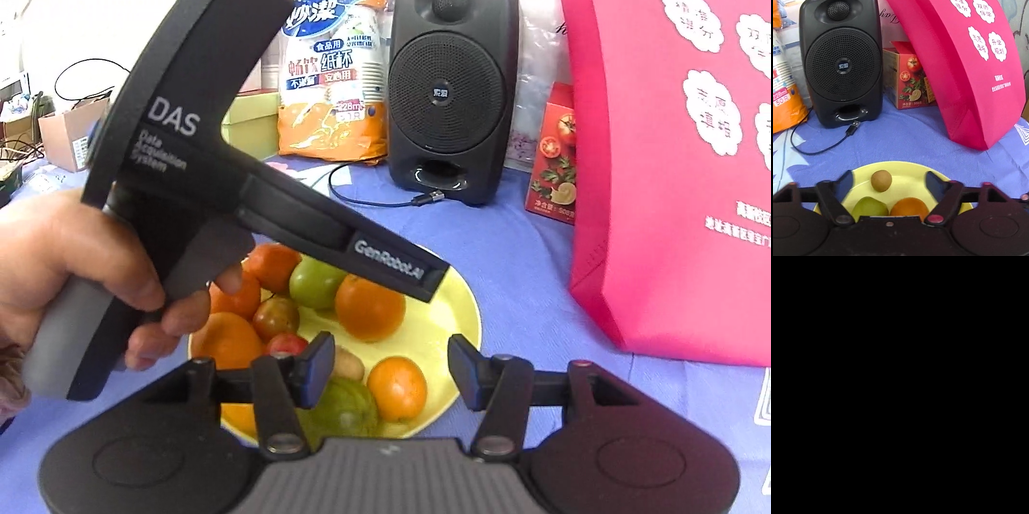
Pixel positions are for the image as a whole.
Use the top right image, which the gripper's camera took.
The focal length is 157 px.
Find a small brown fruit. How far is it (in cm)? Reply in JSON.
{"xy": [881, 181], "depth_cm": 17.1}
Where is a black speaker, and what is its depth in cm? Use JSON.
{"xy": [843, 60], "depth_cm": 20.1}
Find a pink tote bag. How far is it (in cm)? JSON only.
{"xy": [971, 66], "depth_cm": 18.7}
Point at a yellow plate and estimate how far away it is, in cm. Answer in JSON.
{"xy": [904, 171], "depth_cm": 19.4}
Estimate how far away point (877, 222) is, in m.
0.059
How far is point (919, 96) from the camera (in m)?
0.299
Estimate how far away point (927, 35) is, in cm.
19.9
